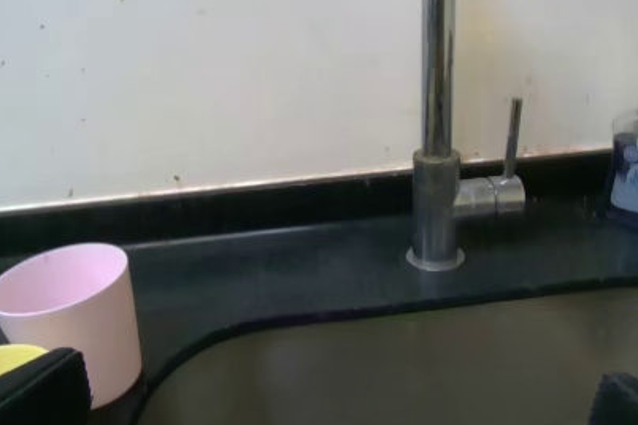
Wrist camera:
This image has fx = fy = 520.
Q1. If the gripper is at the image centre, which way, left or right, must it move in the image to get away from the tap?
A1. left

Q2. Which side of the gripper, left or right, faces away from the tap in the camera image?
A2. left

